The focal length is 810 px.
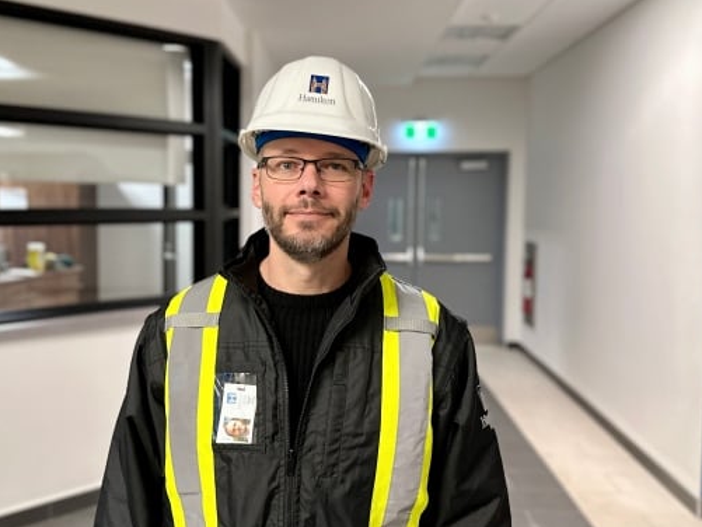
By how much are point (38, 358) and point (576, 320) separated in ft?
13.9

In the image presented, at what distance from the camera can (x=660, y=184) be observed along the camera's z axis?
466cm

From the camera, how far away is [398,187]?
28.8 ft

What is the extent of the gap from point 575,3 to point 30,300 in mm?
3754

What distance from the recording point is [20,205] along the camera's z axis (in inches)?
148

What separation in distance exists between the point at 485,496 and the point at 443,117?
7477 millimetres

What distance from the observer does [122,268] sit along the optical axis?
4.32 m

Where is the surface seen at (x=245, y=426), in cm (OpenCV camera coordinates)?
(-18, 27, 134)

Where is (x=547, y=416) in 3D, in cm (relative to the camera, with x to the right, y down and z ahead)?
(143, 112, 602)

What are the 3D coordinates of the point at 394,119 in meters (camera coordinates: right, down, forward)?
(0.45, -1.51, 8.60)

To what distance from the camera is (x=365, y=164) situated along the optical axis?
4.78 feet

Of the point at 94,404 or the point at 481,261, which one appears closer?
the point at 94,404

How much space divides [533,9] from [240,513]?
482 cm

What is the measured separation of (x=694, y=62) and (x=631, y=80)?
40.8 inches

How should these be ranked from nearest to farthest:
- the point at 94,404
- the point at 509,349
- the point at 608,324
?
1. the point at 94,404
2. the point at 608,324
3. the point at 509,349

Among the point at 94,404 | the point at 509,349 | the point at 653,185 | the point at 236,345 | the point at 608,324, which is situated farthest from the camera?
the point at 509,349

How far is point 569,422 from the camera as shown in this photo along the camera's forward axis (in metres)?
5.88

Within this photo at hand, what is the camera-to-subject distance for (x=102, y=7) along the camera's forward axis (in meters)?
3.83

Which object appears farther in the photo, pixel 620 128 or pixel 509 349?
pixel 509 349

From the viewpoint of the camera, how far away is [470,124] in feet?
28.1

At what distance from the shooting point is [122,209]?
403 centimetres

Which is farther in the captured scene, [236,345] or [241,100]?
[241,100]

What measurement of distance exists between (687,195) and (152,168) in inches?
110
